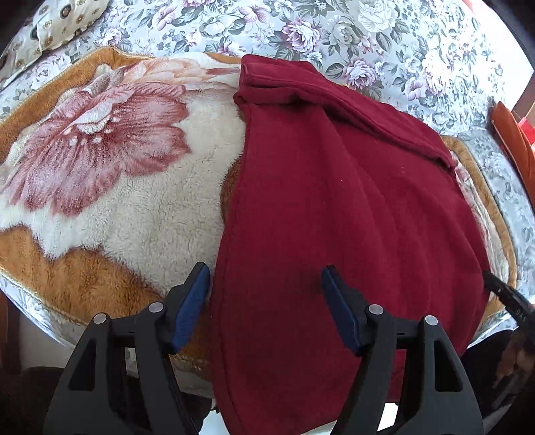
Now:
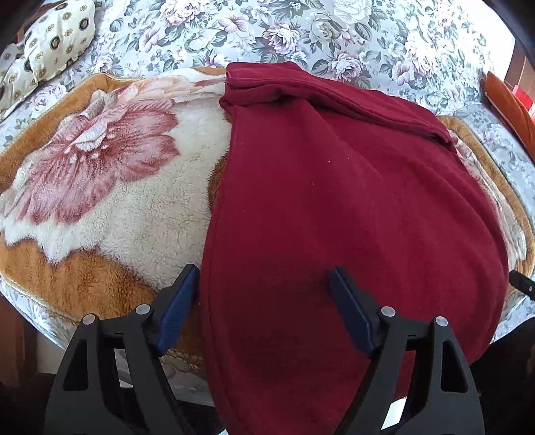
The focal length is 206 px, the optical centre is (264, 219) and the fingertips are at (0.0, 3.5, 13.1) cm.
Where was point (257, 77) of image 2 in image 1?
[276, 76]
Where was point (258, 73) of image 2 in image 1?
[277, 72]
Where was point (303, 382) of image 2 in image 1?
[299, 387]
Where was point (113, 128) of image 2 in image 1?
[118, 111]
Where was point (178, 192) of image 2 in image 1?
[188, 196]
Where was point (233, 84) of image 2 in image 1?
[252, 81]
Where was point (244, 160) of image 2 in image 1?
[258, 166]
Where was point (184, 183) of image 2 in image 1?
[195, 185]
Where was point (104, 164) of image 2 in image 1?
[107, 151]
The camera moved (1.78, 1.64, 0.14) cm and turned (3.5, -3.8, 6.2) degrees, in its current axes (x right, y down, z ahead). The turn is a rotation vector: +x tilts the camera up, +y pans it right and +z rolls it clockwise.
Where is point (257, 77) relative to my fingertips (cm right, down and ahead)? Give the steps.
Match in image 1: (276, 76)
Lens distortion: large, but it mostly cancels out here
Corrected for the turn = (276, 76) rotated by (-3.5, 3.8, -6.2) degrees = (275, 92)
Disparity in x = 275 − 257 = 18 px
Pixels from centre = 275 − 264 = 11 px
Depth = (focal length × move right − pixels from centre × move ahead) / disparity = (206 × 1.78 − 11 × 0.14) / 18 = (366.68 − 1.54) / 18 = 365.14 / 18 = 20.3 cm
Right of the camera ≈ -0.9 cm
Down from the camera ≈ -16.9 cm
From the fingertips = (right, down, depth) − fingertips = (-0.9, -16.9, 20.3) − (0.0, 3.5, 13.1) = (-0.9, -20.4, 7.2) cm
Between the fingers? no
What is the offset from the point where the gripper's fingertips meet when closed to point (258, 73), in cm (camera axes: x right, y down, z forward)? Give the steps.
Match in image 1: (277, 72)
Lens distortion: large, but it mostly cancels out here
Corrected for the turn = (277, 72) rotated by (-3.5, 3.8, -6.2) degrees = (275, 88)
Disparity in x = 275 − 258 = 17 px
Pixels from centre = 275 − 264 = 11 px
Depth = (focal length × move right − pixels from centre × move ahead) / disparity = (206 × 1.78 − 11 × 0.14) / 17 = (366.68 − 1.54) / 17 = 365.14 / 17 = 21.5 cm
Right of the camera ≈ -0.8 cm
Down from the camera ≈ -18.5 cm
From the fingertips = (right, down, depth) − fingertips = (-0.8, -18.5, 21.5) − (0.0, 3.5, 13.1) = (-0.8, -22.0, 8.4) cm
Between the fingers? no
